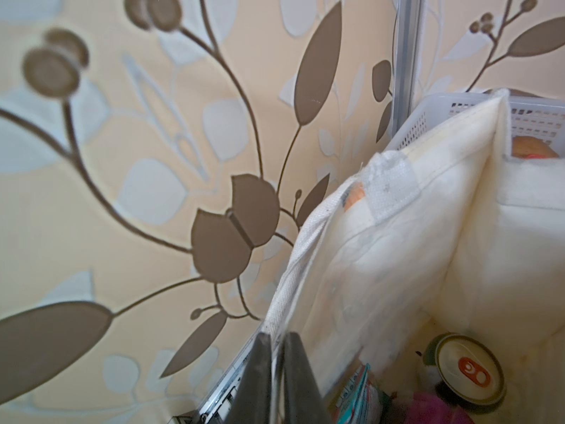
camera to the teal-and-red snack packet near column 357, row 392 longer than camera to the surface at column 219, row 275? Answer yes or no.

No.

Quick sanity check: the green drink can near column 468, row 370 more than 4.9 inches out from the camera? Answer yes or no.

Yes.

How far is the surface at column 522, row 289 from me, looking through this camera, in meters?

The depth is 0.194 meters.

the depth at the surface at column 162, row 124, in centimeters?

About 20.9 centimeters.

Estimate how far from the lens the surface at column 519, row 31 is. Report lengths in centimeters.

About 37.7 centimeters.

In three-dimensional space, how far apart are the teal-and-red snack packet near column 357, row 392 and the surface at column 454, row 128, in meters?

Around 0.211 meters, point to point.

